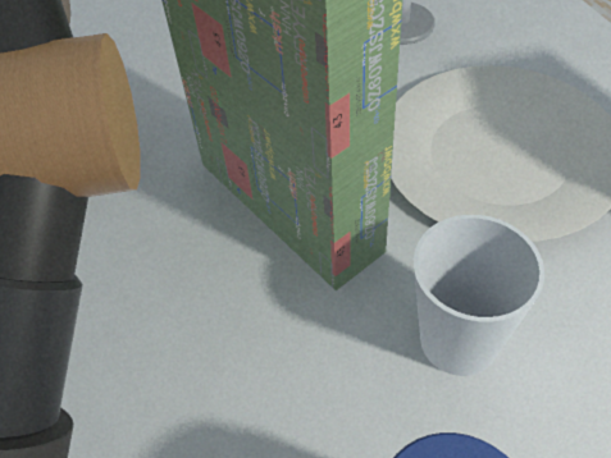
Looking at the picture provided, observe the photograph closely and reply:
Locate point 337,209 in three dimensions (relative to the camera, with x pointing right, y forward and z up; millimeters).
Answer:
(22, 481, 14)

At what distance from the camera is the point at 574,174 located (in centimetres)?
61.4

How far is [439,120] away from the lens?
2.176ft

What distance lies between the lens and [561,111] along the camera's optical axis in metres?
0.655

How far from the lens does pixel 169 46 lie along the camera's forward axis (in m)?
0.760

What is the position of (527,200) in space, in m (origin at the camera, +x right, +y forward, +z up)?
(0.191, 0.603, 0.025)

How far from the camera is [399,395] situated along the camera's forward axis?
0.508 m

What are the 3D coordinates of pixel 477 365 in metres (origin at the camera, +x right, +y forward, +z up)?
(0.121, 0.495, -0.096)

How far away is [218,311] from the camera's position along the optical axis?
0.557 m

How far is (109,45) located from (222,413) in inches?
11.29

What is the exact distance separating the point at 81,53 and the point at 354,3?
0.141m

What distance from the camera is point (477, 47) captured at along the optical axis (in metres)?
0.731

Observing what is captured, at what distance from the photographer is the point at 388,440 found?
1.604ft

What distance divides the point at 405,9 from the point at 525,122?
7.24 inches

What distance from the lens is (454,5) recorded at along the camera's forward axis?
0.776 m
